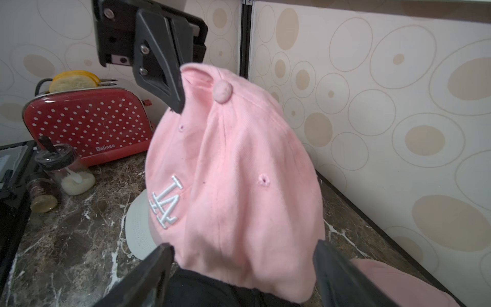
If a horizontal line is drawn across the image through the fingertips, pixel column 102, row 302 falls below it.
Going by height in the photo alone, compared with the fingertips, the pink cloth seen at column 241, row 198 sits higher.
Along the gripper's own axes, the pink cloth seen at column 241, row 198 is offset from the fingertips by 0.00m to the left, 0.02m up and 0.02m forward.
